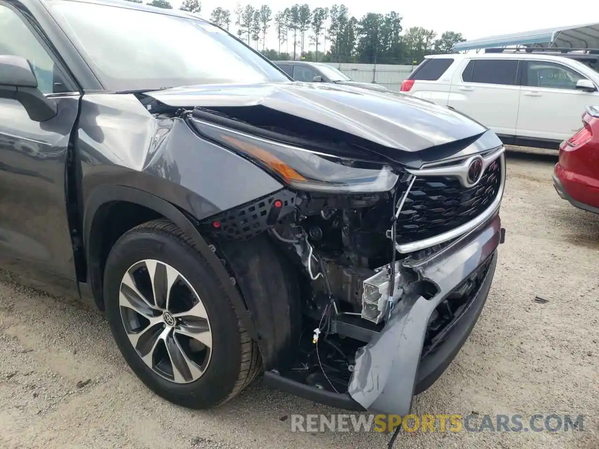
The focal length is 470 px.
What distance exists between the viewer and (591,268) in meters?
3.79

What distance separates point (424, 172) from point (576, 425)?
141 centimetres

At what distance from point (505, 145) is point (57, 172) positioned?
30.0 feet

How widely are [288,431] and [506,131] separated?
317 inches

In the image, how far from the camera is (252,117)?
1.84m

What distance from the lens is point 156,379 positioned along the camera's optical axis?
2.17m

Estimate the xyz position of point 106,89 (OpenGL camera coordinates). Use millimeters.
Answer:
(-911, 641, -2215)

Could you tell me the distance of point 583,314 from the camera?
309 centimetres

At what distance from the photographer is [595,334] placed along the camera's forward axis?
286 cm

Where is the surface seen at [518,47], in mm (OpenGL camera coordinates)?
(5752, 4647, -12281)

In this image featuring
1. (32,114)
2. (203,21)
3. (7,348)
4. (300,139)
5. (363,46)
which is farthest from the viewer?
(363,46)

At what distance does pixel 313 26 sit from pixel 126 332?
6861 cm

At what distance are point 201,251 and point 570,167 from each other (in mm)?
3994

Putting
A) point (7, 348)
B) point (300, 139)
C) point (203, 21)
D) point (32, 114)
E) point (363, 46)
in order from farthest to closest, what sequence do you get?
point (363, 46) → point (203, 21) → point (7, 348) → point (32, 114) → point (300, 139)

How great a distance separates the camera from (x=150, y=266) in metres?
1.97

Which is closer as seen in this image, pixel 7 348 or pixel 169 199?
pixel 169 199

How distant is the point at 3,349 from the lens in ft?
8.59

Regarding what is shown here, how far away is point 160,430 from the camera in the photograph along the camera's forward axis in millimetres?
2049

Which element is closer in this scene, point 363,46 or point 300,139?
point 300,139

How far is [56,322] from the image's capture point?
290cm

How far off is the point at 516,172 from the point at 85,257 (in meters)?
7.21

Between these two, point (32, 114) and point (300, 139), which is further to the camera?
point (32, 114)

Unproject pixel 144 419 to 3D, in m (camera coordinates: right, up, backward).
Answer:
(-0.70, -0.88, -2.11)
